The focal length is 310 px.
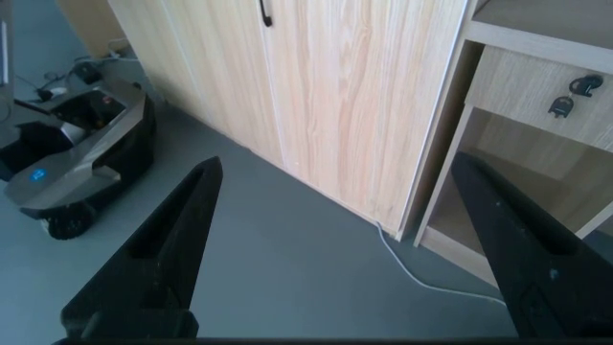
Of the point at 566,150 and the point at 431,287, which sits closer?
the point at 566,150

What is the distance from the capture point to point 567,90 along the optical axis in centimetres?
45.8

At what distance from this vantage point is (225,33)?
0.800m

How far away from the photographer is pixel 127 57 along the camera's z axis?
1.578 metres

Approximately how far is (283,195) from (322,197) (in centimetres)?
13.4

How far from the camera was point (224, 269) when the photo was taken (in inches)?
36.72

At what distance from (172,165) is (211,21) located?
0.578 m

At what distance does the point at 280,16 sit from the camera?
65.9 cm

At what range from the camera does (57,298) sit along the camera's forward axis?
2.971 ft

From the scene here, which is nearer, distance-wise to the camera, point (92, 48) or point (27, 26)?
point (92, 48)

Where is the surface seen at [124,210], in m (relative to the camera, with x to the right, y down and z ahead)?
(-0.628, 0.107, 1.070)

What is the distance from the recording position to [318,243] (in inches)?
38.29

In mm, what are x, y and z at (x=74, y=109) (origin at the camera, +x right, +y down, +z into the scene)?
(-824, -245, 1100)

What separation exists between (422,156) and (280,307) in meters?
0.546

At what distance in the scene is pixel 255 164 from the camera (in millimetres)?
1166

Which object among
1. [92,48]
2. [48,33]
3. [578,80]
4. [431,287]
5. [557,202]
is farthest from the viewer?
[48,33]

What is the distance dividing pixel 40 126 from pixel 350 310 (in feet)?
3.551

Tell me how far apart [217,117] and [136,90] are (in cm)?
29.5

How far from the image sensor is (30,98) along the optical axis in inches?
56.18

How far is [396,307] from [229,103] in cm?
78.7

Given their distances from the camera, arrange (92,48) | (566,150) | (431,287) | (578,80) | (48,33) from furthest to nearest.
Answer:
(48,33), (92,48), (431,287), (566,150), (578,80)

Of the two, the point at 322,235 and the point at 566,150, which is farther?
the point at 322,235

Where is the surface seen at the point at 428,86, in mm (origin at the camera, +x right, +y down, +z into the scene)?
(221, -168, 572)
